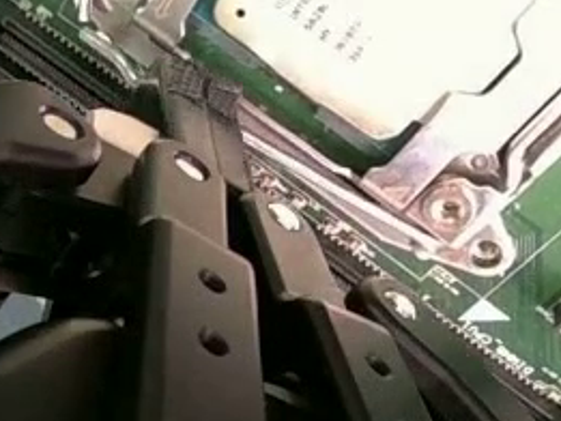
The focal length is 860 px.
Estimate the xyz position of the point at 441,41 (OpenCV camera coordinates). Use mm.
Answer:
(25, -27, 145)

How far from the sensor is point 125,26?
156 mm

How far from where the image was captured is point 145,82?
153 millimetres

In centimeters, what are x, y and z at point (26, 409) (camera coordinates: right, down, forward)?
(-2.3, 1.8, 7.5)

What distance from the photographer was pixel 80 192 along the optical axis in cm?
11.4

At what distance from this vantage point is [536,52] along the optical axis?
144 mm

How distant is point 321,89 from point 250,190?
2.5cm

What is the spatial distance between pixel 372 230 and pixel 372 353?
6.2 centimetres

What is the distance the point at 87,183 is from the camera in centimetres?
11.6

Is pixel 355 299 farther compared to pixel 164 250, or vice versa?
pixel 355 299

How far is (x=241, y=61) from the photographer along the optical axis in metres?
0.156

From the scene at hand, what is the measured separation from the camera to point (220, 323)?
9.3 cm

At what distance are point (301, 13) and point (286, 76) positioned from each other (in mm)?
11

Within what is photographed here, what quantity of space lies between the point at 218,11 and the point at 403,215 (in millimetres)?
51

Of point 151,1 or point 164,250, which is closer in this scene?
point 164,250

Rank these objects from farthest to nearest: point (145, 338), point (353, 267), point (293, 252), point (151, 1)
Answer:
point (353, 267), point (151, 1), point (293, 252), point (145, 338)

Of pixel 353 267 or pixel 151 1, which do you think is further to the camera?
pixel 353 267

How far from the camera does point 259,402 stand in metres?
0.085

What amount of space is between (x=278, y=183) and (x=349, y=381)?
7.4cm

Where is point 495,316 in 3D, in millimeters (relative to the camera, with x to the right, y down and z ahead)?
(40, 21, 173)

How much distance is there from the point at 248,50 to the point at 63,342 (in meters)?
0.082

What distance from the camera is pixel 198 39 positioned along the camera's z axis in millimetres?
155

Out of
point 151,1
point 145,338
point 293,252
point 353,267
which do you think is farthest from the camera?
point 353,267
